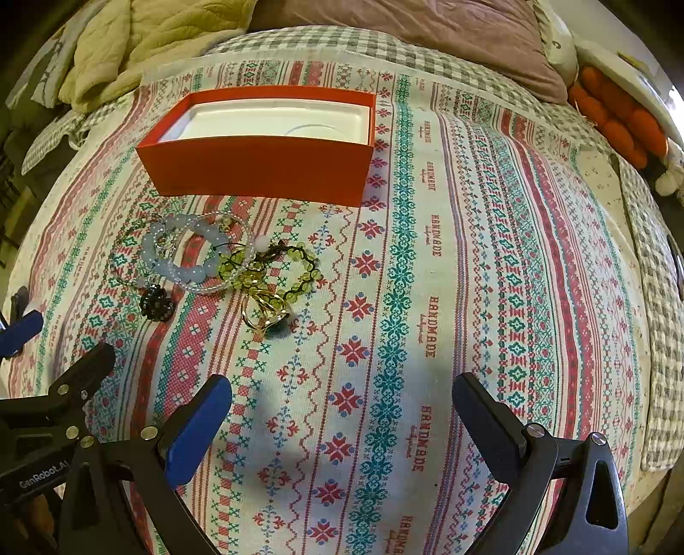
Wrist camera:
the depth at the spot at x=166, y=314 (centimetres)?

~14.6 cm.

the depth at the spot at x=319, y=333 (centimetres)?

~15.6 cm.

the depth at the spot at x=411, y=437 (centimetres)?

~13.6 cm.

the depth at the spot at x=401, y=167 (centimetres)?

~21.8 cm.

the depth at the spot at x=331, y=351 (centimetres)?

~15.3 cm.

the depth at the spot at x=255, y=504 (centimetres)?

~11.0 cm.

